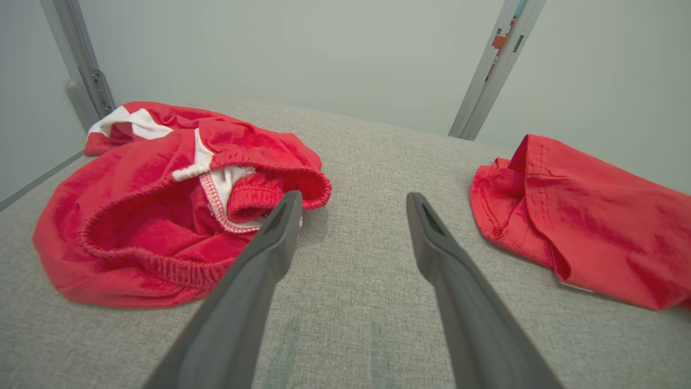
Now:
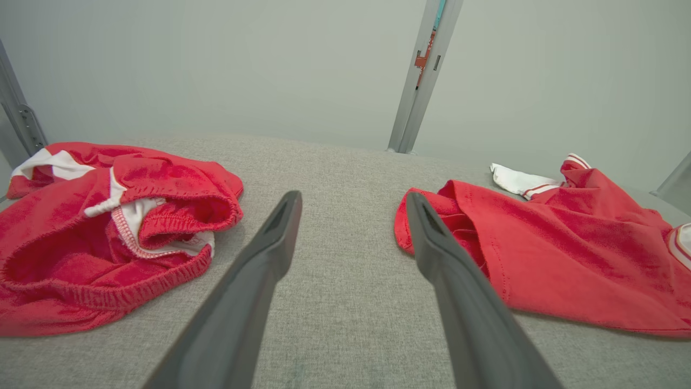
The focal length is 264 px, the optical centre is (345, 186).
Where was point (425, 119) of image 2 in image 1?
[495, 107]
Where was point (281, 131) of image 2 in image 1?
[336, 110]
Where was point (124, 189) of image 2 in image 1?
[211, 154]
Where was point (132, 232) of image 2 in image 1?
[221, 202]
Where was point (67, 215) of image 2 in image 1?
[150, 177]
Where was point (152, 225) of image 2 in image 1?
[243, 196]
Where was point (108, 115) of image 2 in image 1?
[170, 83]
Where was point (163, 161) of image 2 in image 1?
[245, 128]
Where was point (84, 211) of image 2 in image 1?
[171, 174]
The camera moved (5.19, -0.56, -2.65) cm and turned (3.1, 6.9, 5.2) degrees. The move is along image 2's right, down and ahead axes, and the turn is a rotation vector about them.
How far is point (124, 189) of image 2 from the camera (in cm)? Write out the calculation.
Same point in image 1: (211, 154)
Lens distortion: too large to triangulate
Depth by eye ≈ 18.9 cm
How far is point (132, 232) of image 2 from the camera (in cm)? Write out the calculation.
Same point in image 1: (221, 202)
Lens distortion: too large to triangulate
Depth by eye ≈ 17.0 cm
